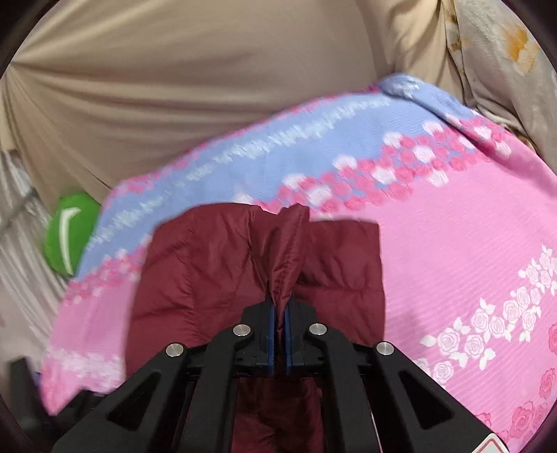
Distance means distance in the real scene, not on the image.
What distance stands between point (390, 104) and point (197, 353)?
0.533 metres

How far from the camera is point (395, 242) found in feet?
0.716

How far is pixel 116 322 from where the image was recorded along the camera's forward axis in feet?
1.092

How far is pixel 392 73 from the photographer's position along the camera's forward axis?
15.13 inches

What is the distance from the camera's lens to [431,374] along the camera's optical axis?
0.115 metres

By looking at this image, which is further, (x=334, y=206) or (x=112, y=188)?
(x=112, y=188)

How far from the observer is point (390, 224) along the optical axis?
0.236 meters

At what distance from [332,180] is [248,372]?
30.6 cm

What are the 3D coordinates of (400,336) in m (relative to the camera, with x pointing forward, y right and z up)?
(0.152, 0.105, -0.091)

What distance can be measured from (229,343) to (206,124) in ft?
1.876

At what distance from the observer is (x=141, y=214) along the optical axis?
53.3 cm

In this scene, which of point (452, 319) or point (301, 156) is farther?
point (301, 156)

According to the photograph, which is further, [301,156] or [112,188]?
[112,188]

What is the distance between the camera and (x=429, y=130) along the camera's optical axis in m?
0.299

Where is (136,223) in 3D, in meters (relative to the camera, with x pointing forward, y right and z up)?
(0.519, -0.420, 0.026)

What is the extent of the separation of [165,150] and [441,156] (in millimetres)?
681

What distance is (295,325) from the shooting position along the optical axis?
3.45 inches

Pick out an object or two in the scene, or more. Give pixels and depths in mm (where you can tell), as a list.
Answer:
- sheet (452,227): 197 mm
- jacket (209,279)
- beige curtain (174,87): 388 mm
